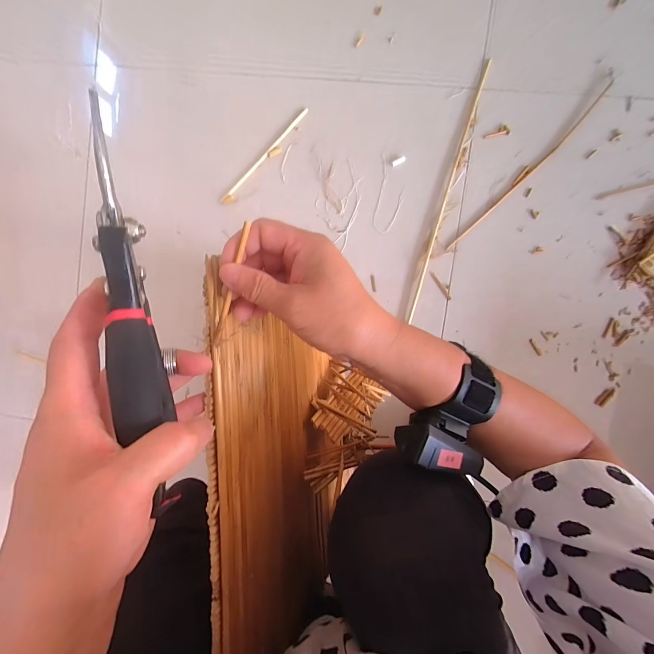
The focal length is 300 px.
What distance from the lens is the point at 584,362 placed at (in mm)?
569

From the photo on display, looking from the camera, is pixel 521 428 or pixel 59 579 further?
pixel 521 428

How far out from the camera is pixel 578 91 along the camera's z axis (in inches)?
21.42

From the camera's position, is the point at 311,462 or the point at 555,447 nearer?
the point at 555,447

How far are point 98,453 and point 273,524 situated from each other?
0.231 metres

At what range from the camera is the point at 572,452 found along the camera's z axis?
0.238 meters

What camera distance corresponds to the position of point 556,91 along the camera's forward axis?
0.550 meters

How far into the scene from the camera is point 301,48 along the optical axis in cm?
59.9

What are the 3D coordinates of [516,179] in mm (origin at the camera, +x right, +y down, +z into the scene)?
(354, -275, 556)

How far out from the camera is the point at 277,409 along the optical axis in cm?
30.8

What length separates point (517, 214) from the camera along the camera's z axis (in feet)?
1.869

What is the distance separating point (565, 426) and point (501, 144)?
0.540 meters

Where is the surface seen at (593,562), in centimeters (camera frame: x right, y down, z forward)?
(16.5, 14.5, 18.4)

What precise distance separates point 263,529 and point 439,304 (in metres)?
0.489

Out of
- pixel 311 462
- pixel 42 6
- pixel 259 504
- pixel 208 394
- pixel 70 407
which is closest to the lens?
pixel 70 407

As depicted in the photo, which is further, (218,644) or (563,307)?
(563,307)

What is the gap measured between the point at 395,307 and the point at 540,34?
0.556 m

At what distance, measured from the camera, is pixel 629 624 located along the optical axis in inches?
6.27

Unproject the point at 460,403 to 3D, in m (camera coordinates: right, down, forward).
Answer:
(0.099, 0.057, 0.220)

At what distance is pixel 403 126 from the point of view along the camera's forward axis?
1.899ft

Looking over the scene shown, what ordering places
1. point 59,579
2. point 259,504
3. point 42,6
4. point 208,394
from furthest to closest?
point 42,6, point 259,504, point 208,394, point 59,579

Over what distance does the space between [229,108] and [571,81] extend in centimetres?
64.7

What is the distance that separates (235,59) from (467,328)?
28.36 inches
